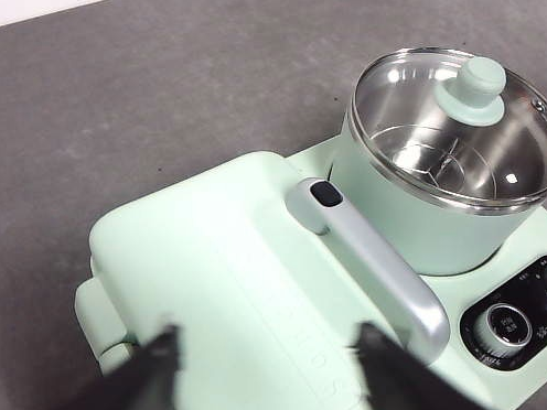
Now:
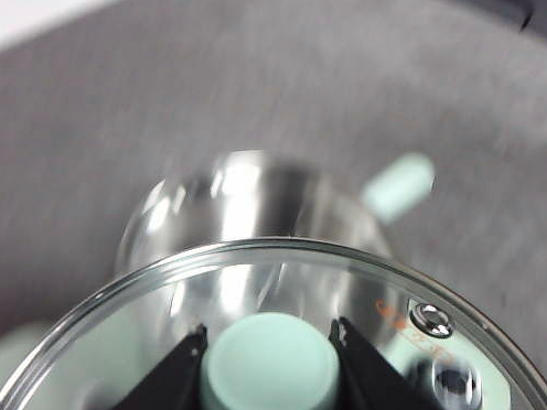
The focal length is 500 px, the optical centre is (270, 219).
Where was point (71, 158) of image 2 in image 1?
[284, 58]
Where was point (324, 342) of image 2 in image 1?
moved
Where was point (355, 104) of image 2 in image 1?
[530, 66]
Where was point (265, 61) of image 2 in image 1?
[453, 16]
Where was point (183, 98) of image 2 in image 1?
[378, 32]
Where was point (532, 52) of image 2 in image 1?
out of view
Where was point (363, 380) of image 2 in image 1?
on the gripper
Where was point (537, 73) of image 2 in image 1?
out of view
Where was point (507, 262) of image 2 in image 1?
out of view
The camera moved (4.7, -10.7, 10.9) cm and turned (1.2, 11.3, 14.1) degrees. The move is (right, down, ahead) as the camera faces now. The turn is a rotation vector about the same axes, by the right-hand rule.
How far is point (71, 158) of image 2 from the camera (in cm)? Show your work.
Match in image 1: (284, 58)
Lens distortion: small
Without the rotation = (284, 58) rotated by (-1.2, -11.3, -14.1) degrees = (146, 80)
Disparity in y = 80 - 158 = -78 px
Pixels from centre = 80 - 219 = -139 px
Depth = (focal length * move down - pixels from centre * move ahead) / disparity = (500 * (-10.7) - (-139) * 10.9) / (-78) = (-5350 - (-1515.1)) / (-78) = -3834.9 / (-78) = 49.2 cm
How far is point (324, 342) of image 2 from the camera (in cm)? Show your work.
Match in image 1: it moved, so can't triangulate
Estimated depth: about 10.3 cm
